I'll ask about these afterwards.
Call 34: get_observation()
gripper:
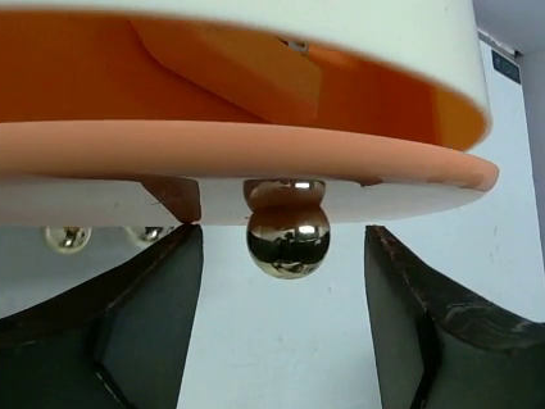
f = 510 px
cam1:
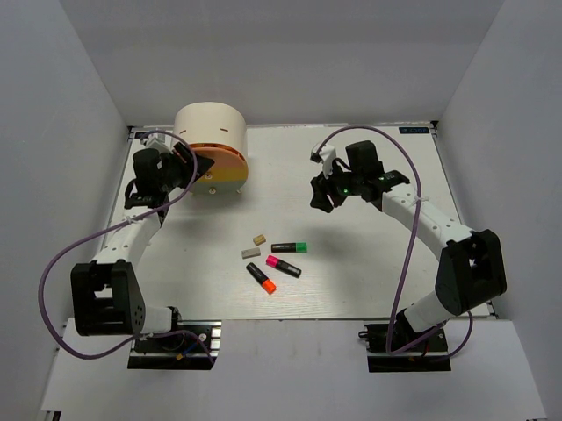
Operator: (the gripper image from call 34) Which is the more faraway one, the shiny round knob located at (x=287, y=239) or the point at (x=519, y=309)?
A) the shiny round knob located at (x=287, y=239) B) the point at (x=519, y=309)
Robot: B) the point at (x=519, y=309)
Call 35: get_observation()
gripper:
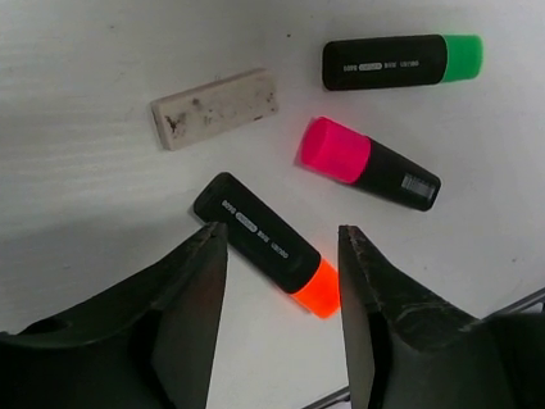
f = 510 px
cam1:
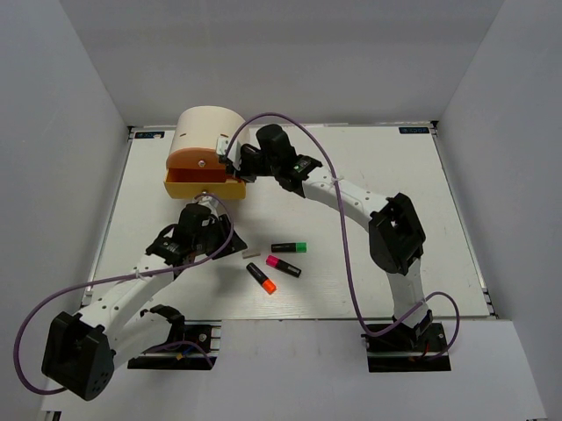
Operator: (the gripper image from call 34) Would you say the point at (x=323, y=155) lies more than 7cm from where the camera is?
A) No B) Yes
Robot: B) Yes
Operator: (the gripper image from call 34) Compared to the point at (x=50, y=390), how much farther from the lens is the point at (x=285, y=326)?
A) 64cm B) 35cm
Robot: B) 35cm
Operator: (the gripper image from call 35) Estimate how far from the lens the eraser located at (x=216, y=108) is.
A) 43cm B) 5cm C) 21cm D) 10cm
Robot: C) 21cm
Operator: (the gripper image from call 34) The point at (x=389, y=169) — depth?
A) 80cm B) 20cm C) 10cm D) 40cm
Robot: C) 10cm
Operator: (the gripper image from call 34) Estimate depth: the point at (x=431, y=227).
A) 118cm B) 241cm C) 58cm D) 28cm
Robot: C) 58cm
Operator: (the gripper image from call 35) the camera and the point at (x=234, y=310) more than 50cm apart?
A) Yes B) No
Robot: B) No
